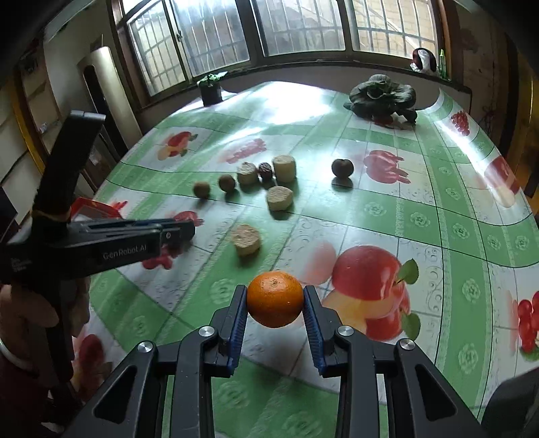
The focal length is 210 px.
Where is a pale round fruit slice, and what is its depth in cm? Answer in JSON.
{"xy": [246, 238], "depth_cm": 17.7}
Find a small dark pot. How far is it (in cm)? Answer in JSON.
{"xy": [210, 95], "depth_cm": 45.7}
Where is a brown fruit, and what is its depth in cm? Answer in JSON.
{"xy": [341, 167], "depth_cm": 21.6}
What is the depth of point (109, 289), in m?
0.18
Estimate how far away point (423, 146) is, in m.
0.26
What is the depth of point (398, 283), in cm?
13.6
